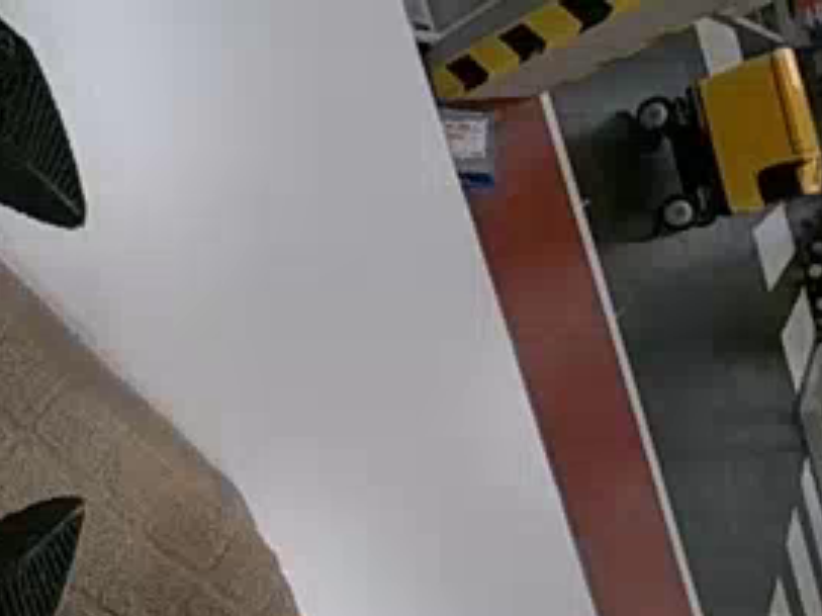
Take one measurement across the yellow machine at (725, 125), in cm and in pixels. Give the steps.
Physical span ≈ 69.3 cm
Opposite edges: (712, 78), (748, 209)
Span in the image = √((748 - 712)² + (209 - 78)²) = 136 px
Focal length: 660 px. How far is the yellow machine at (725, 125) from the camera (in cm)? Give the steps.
Depth = focal length × physical span / span in the image = 660 × 69.3 / 136 = 336.3 cm
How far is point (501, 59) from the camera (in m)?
1.94
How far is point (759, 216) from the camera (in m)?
5.95
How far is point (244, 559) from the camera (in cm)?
25.9
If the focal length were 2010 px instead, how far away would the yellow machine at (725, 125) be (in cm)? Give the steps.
Depth = focal length × physical span / span in the image = 2010 × 69.3 / 136 = 1024.2 cm
